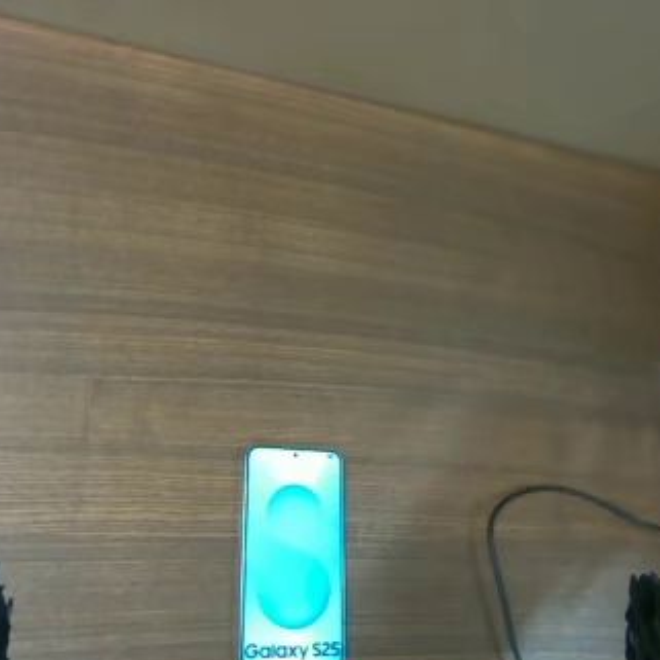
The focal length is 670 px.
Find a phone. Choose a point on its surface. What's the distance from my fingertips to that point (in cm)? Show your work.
Where the fingertips would meet: at (323, 607), depth ≈ 9.5 cm
Phone: at (295, 502), depth ≈ 46.3 cm
Ahead = object depth − fingertip depth = 46.3 − 9.5 = 36.8 cm
Right of the fingertips ≈ -2.3 cm
Down from the fingertips ≈ 5.7 cm
Straight-line distance = √(ahead² + right² + down²) = √(36.8² + (-2.3)² + 5.7²) = 37.3 cm
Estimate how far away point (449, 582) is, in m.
0.49
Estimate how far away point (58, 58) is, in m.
0.51
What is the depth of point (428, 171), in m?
0.61
